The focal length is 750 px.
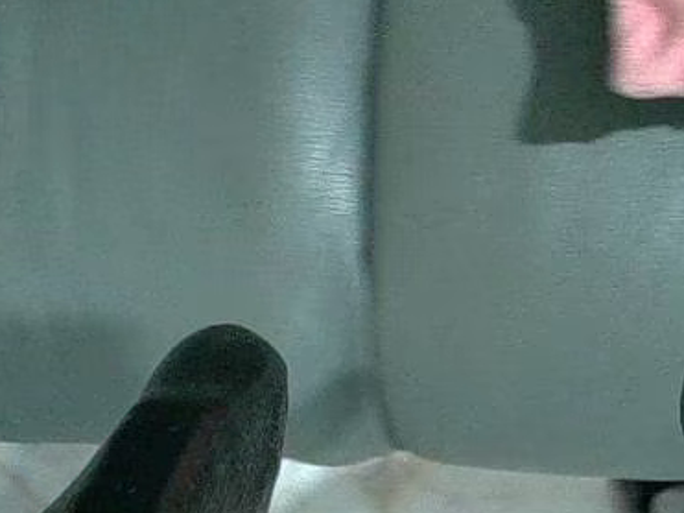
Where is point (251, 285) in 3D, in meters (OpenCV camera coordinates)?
(-0.027, 0.009, 0.237)

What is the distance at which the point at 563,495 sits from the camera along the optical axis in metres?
0.62

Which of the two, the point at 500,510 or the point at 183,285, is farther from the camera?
the point at 500,510

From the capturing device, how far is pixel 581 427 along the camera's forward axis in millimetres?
224

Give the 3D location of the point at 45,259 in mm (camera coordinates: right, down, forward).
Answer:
(-93, 1, 251)

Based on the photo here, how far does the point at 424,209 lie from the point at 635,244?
0.208ft

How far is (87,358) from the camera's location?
0.25m

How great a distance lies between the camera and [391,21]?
0.791 feet

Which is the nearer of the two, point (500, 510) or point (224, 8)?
point (224, 8)

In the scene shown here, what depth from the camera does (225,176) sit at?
0.24 m

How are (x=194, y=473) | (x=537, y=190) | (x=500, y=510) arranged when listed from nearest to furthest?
1. (x=194, y=473)
2. (x=537, y=190)
3. (x=500, y=510)

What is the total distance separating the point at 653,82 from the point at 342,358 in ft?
0.40

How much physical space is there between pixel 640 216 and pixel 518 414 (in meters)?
0.07

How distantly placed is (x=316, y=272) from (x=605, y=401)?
9.7 cm

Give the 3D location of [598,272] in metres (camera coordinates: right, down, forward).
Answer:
(0.074, 0.004, 0.212)

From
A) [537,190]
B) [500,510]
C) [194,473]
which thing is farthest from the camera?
[500,510]

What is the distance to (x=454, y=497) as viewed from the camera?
0.65 m

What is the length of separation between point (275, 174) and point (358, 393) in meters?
0.07

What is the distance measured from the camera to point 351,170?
0.24 meters

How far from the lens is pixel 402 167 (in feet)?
0.77

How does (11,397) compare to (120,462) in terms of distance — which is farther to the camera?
(11,397)

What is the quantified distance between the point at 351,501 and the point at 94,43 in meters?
0.52

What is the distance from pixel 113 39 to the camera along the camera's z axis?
0.842 ft
